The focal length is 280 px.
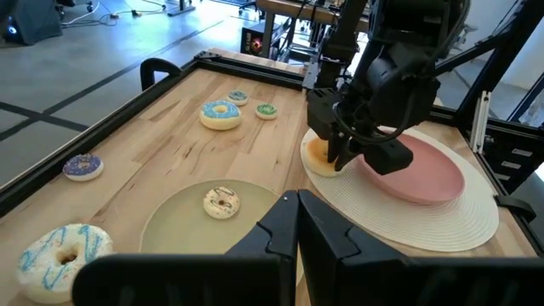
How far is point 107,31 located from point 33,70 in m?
1.282

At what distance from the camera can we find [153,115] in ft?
1.832

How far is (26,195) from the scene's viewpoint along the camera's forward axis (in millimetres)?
359

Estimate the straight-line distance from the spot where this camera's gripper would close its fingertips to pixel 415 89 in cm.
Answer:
22.5

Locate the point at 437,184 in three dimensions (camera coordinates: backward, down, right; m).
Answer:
(-0.490, 0.052, 0.293)

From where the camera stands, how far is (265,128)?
0.582 m

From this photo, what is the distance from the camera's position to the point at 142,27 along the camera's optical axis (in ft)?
11.789

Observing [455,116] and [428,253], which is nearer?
[428,253]

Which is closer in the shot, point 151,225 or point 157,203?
point 151,225

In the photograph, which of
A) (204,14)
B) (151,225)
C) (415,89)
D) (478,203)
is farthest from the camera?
(204,14)

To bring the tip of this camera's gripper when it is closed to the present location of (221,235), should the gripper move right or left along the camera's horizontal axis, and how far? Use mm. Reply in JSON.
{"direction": "left", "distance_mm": 78}

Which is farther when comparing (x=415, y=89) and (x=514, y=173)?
(x=514, y=173)

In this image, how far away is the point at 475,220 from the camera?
0.451 metres

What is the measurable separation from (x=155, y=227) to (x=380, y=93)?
29.8 centimetres

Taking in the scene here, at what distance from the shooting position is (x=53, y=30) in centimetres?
290.5

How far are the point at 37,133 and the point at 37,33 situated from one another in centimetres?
174.2

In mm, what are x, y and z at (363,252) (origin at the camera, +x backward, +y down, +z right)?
(-60, 21, 20)

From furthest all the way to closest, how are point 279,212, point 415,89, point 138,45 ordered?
point 138,45 → point 415,89 → point 279,212

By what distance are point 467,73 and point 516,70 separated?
27.34 inches

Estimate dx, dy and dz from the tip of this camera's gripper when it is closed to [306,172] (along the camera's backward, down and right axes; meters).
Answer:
(-0.377, 0.010, 0.047)

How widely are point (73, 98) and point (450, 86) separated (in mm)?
3962

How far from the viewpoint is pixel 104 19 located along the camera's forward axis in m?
3.646

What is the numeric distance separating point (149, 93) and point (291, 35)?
2.787 metres

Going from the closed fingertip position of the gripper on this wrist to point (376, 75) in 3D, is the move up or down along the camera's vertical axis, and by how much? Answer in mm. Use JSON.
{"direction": "up", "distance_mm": 104}

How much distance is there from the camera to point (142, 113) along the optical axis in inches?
21.86

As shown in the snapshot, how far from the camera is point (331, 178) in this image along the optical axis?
18.87 inches

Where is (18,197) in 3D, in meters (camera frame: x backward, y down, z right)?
(-0.351, 0.054, -0.329)
